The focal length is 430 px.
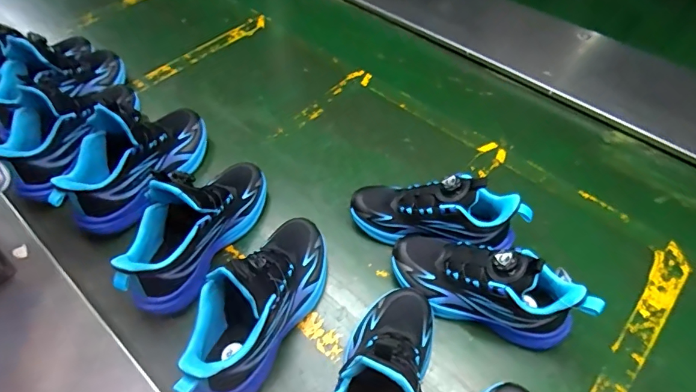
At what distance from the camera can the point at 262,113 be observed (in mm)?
811

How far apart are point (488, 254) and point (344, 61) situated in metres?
0.544

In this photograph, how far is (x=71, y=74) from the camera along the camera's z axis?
76.9cm

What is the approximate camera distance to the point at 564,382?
1.689 feet

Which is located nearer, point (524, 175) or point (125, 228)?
point (125, 228)

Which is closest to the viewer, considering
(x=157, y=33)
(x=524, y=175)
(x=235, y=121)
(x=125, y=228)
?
(x=125, y=228)

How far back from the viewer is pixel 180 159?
682mm

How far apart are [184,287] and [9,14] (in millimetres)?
1047

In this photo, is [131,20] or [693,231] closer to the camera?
[693,231]

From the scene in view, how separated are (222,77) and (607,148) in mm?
734

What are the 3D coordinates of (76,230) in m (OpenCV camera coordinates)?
(-0.421, 0.054, 0.665)

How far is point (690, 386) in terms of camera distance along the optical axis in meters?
0.523

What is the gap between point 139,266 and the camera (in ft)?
1.610

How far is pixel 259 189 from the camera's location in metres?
0.645

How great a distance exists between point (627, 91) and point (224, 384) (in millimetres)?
929

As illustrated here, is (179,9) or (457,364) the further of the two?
(179,9)

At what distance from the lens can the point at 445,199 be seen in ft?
1.819

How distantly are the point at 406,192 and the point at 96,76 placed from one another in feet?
2.036

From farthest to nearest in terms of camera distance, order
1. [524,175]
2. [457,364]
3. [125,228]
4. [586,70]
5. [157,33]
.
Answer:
[157,33] → [586,70] → [524,175] → [125,228] → [457,364]

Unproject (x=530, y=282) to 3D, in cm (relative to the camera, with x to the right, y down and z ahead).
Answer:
(19.9, 9.5, 46.7)

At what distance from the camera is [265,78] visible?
0.877m

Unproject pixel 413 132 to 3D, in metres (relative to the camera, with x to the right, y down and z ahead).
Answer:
(0.115, -0.112, 0.756)

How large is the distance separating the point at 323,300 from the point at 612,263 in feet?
1.395
